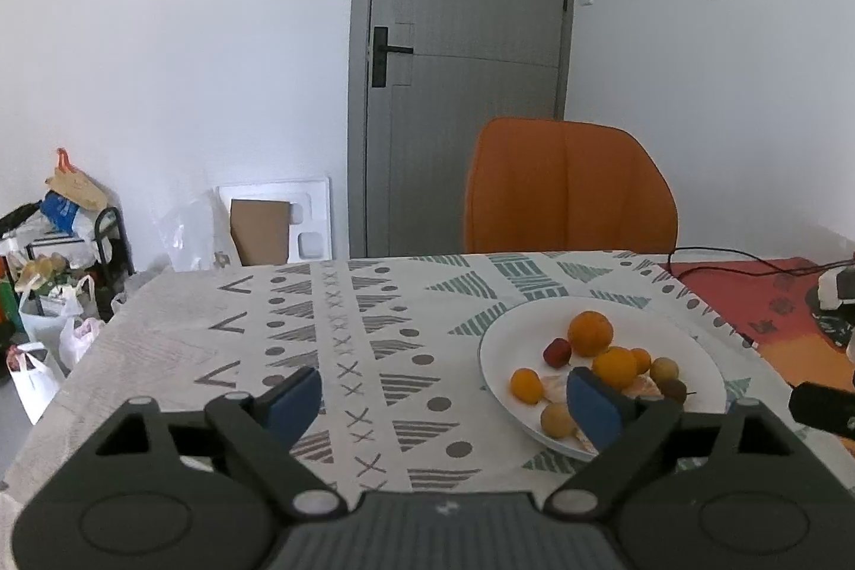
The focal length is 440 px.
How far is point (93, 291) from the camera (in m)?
1.257
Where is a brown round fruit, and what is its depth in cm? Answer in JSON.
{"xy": [557, 425], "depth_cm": 28.9}
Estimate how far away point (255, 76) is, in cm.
144.0
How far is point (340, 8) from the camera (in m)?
1.405
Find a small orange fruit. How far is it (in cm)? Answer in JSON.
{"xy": [590, 331], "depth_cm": 37.4}
